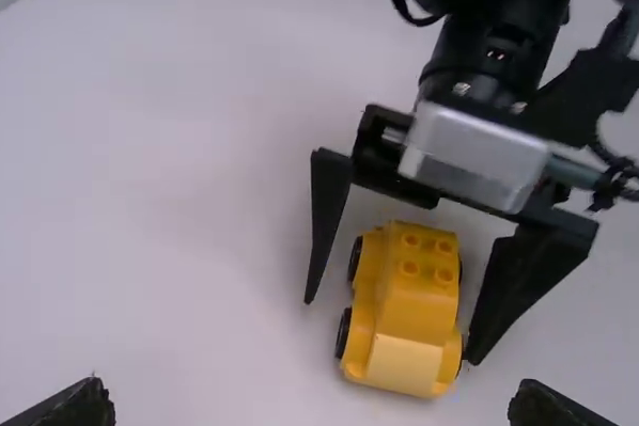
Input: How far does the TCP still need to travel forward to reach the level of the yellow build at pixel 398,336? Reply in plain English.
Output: Roughly 8.7 cm.
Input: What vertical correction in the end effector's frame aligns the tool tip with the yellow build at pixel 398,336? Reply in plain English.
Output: Shift 4.8 cm down.
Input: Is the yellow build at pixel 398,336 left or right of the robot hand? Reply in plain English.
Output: Right.
